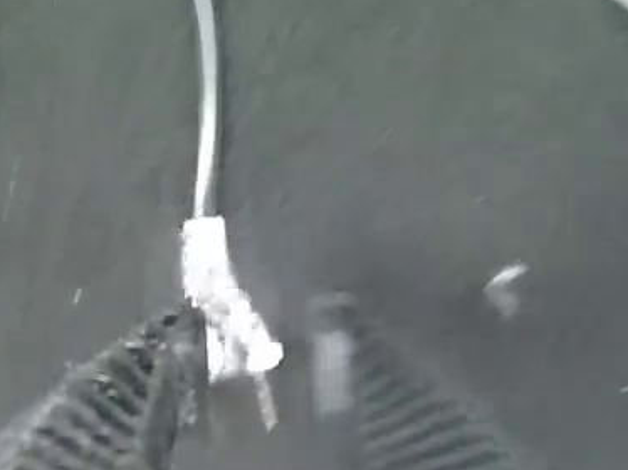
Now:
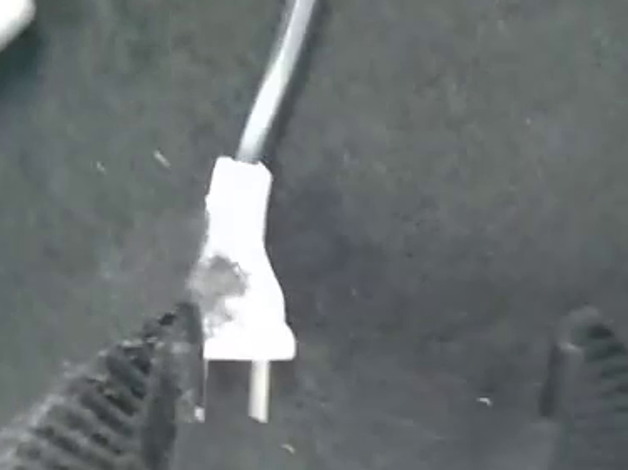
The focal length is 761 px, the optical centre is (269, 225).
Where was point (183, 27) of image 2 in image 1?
[26, 74]
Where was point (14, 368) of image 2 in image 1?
out of view
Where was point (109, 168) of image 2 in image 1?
out of view
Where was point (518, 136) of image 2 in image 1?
[301, 145]
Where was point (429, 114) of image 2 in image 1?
[230, 132]
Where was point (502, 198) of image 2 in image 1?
[298, 195]
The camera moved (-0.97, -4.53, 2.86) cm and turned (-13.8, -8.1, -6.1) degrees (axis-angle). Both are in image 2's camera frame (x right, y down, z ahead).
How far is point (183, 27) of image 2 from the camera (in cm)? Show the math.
Match in image 1: (26, 74)
Lens distortion: small
Corrected for the turn = (26, 74) rotated by (13.8, 8.1, 6.1) degrees = (153, -143)
Parallax in y = -143 - 27 = -170 px
Pixels from centre = -143 - 225 = -368 px
Depth = (focal length * move down - pixels from centre * move ahead) / parallax = (761 * (-4.53) - (-368) * 2.86) / (-170) = (-3447.33 - (-1052.48)) / (-170) = -2394.85 / (-170) = 14.1 cm
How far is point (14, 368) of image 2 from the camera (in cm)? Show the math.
Match in image 1: out of view, so can't triangulate
Depth by eye ≈ 16.1 cm
